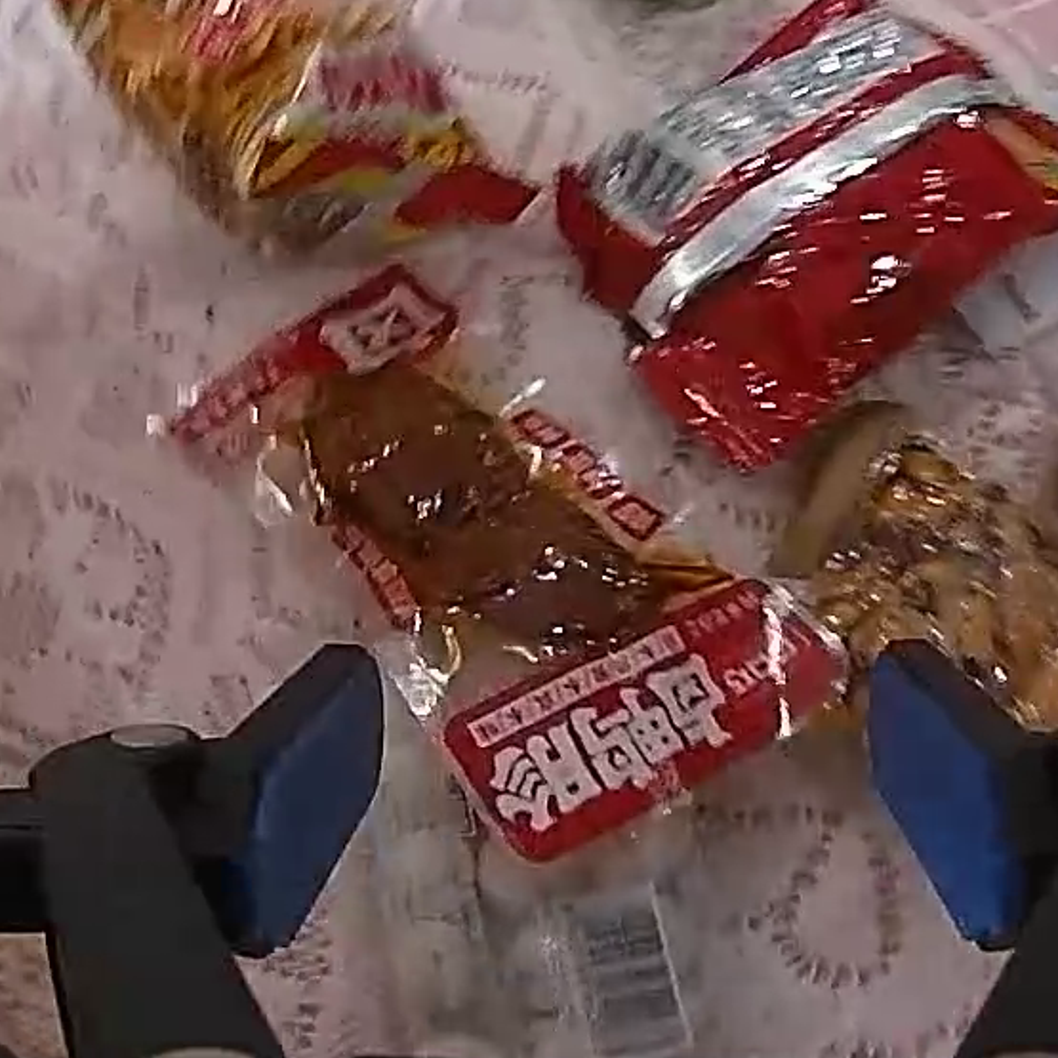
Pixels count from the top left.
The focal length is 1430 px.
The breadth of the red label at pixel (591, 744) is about 1.0 inches.
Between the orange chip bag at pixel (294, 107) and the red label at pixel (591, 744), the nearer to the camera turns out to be the red label.
